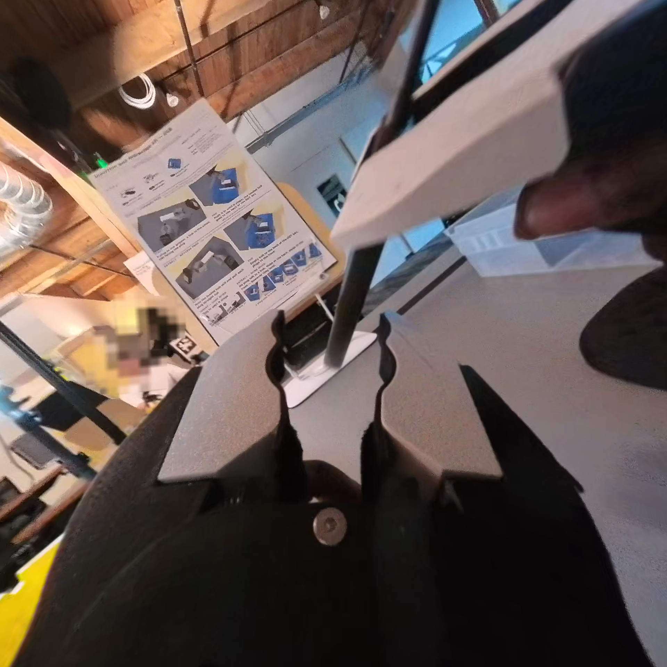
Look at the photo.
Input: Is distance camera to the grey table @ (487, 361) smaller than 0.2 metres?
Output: No.
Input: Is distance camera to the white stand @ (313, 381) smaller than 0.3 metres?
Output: No.
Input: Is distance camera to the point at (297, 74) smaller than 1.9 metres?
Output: No.
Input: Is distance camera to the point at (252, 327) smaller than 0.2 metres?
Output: Yes.
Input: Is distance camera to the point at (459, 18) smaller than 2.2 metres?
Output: No.
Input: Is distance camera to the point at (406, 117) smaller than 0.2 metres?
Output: Yes.
